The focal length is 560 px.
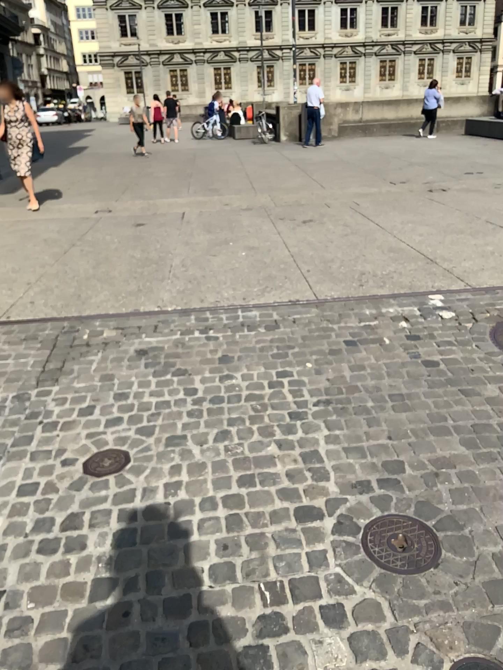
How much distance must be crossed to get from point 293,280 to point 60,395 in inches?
84.2

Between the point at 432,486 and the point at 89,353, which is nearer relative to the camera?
the point at 432,486

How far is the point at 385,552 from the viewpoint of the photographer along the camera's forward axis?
1.86 m

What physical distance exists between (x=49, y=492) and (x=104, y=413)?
557mm

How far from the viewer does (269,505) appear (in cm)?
208

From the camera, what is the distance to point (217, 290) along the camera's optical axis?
14.2 ft

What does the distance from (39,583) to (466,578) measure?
1.36 meters

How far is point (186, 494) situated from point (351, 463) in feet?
2.20

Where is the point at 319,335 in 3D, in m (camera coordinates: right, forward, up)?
(0.42, 3.41, -0.04)

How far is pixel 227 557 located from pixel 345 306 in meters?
2.30

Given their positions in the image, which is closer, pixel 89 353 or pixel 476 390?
pixel 476 390

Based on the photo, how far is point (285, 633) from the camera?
1.62 meters

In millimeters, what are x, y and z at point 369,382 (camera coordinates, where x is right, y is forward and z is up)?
(604, 2861, -277)

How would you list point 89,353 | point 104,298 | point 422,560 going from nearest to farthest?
1. point 422,560
2. point 89,353
3. point 104,298

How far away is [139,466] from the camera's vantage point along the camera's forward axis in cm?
234

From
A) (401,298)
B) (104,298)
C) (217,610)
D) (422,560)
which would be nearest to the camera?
(217,610)

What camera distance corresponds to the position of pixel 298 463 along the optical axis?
2.29m

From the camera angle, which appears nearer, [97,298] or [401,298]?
[401,298]

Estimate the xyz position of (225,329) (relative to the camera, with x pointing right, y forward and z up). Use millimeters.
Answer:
(-157, 3539, -13)

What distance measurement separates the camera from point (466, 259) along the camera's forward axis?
14.9ft

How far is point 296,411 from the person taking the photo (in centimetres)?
265

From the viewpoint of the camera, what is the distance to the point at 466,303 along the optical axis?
3777 millimetres

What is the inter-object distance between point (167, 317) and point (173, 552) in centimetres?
208
